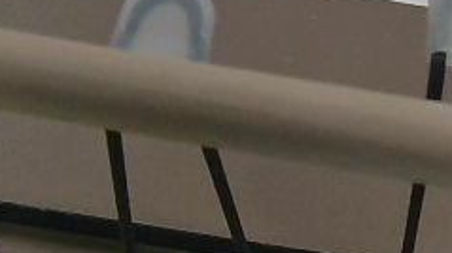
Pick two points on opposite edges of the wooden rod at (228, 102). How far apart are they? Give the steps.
True span ≈ 1.3 cm
Endpoints: (221, 146), (234, 68)
Span in pixels = √((234 - 221)² + (146 - 68)²) = 79 px
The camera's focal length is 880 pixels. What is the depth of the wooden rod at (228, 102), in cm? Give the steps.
Distance = focal length × true span / span in pixels = 880 × 1.3 / 79 = 14.5 cm
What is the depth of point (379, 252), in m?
0.33
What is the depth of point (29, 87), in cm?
14.7
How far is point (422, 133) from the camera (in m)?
0.14
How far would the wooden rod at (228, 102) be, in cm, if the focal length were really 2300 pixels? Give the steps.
Distance = focal length × true span / span in pixels = 2300 × 1.3 / 79 = 37.8 cm
